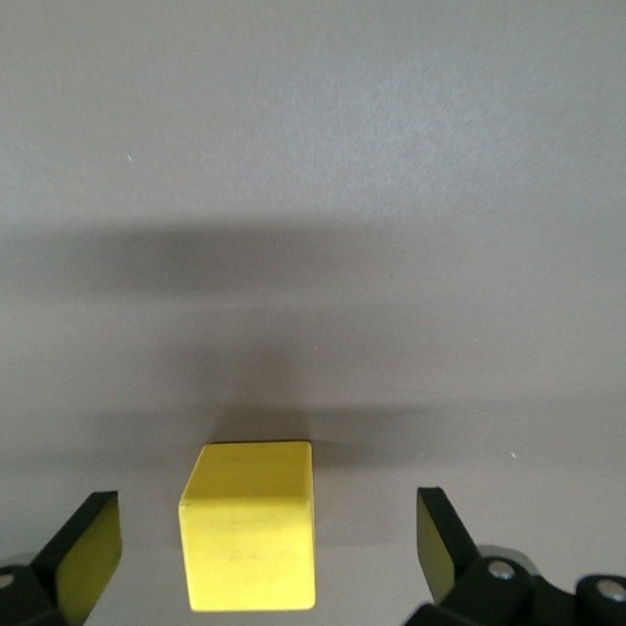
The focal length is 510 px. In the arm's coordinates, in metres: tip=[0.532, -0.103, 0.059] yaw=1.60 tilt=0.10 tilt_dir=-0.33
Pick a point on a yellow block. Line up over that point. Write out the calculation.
Yellow block: pixel (248, 496)
Spot straight below the gripper: (281, 417)
Offset right in the picture ~ -0.009 m
Offset up in the picture ~ -0.013 m
Picture right, in the arm's axes = (cos(yaw), sin(yaw)) = (cos(1.60), sin(1.60)) = (-0.029, 1.000)
Picture up, in the arm's axes = (-sin(yaw), cos(yaw)) = (-1.000, -0.029)
Move = offset right * picture right + offset up * picture up = -0.009 * (-0.029, 1.000) + (-0.013) * (-1.000, -0.029) = (0.013, -0.009) m
New position = tip + move = (0.532, -0.103) + (0.013, -0.009) = (0.545, -0.112) m
Distance to move = sqrt(0.013**2 + (-0.009)**2) = 0.016 m
Lined up before the move (within 0.02 m)? 0.016 < 0.02, so yes
